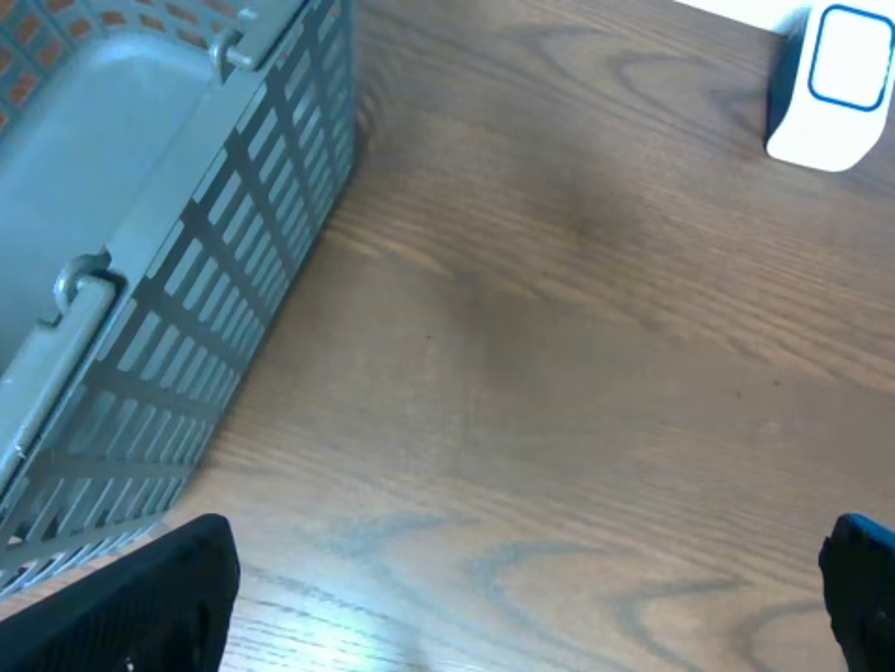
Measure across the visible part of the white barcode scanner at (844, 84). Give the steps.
Actual size ≈ 10.0 cm
Edges: (777, 71), (890, 94)
Apparent size = √((890 − 777)² + (94 − 71)²) = 115 px
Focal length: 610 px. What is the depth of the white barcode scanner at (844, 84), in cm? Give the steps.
Distance = focal length × actual size ÷ apparent size = 610 × 10.0 ÷ 115 = 53.0 cm
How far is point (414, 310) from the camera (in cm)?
49.7
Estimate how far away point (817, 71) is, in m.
0.527
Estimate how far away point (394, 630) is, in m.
0.434
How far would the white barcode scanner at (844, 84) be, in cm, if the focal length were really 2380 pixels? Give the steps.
Distance = focal length × actual size ÷ apparent size = 2380 × 10.0 ÷ 115 = 207.0 cm
